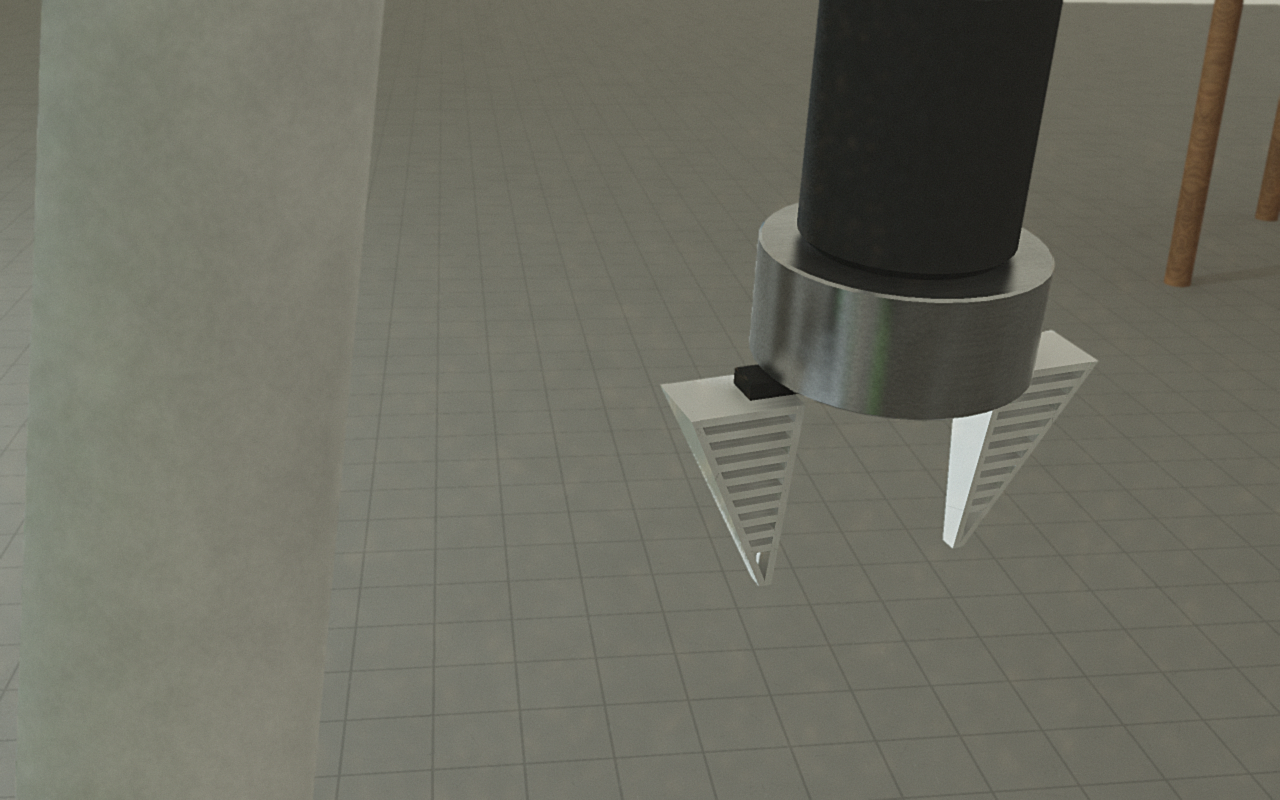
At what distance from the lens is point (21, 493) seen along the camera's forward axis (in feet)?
3.075

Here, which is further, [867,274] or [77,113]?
[867,274]

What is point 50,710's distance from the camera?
0.623 ft

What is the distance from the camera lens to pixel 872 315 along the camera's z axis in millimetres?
354

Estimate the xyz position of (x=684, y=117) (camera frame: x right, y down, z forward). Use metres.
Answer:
(0.077, -0.491, 2.327)

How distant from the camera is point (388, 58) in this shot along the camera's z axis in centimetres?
288.4

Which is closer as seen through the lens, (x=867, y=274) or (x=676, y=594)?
(x=867, y=274)

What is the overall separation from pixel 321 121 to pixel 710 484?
0.242 meters

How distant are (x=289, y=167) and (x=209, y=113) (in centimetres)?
1.2

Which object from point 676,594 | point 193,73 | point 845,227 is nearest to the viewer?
point 193,73

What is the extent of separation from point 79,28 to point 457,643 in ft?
2.085

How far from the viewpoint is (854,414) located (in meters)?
1.107

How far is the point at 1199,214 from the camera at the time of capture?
143.3 centimetres

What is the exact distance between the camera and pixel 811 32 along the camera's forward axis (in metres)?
3.489

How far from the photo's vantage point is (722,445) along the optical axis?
1.262 feet

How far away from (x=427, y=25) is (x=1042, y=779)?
3078mm

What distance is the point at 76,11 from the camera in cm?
16.8

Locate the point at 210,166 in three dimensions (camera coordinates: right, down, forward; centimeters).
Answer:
(-5.5, -3.0, 17.1)

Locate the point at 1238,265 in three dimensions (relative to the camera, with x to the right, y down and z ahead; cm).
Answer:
(69.3, -15.6, 154.9)

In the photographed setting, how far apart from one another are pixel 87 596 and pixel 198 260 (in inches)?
1.97

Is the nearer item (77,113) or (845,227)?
(77,113)

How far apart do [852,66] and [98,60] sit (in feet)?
0.713

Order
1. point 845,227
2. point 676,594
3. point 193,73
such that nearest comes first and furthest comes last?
point 193,73, point 845,227, point 676,594
